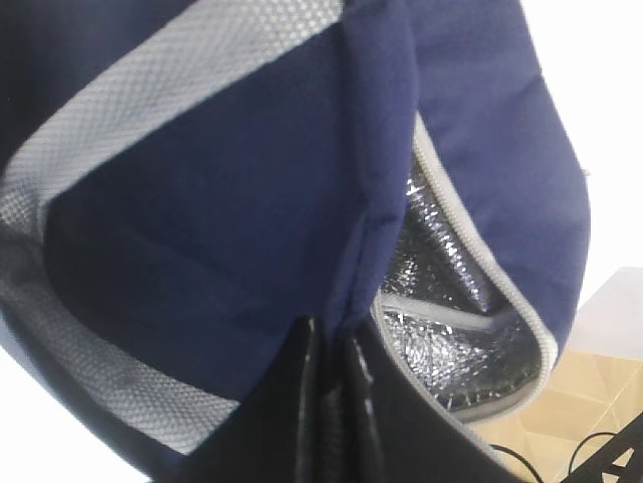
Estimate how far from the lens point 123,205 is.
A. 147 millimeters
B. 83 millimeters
A
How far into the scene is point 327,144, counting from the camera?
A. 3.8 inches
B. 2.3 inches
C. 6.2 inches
C
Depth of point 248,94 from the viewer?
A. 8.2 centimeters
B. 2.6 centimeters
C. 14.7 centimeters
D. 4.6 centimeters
C
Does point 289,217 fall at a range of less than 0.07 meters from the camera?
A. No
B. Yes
A
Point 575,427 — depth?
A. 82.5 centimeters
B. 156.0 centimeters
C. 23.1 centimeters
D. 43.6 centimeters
B
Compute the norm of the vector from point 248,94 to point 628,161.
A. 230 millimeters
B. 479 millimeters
B
